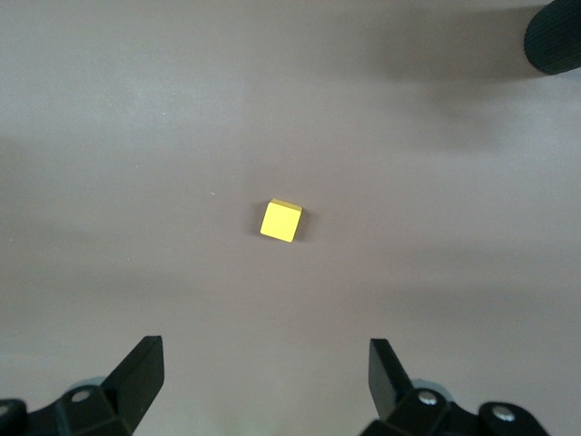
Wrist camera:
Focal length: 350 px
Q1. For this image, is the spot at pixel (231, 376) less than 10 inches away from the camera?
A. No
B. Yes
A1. A. No

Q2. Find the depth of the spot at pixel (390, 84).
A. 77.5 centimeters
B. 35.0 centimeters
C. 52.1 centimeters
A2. C. 52.1 centimeters

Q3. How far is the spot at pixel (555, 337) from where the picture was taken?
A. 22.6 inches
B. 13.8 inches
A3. A. 22.6 inches

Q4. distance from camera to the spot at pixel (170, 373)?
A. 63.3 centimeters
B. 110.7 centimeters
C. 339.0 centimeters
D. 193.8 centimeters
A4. A. 63.3 centimeters

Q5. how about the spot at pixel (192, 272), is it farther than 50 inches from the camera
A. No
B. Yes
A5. A. No

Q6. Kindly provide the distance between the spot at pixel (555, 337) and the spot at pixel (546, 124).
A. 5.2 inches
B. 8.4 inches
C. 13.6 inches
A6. C. 13.6 inches

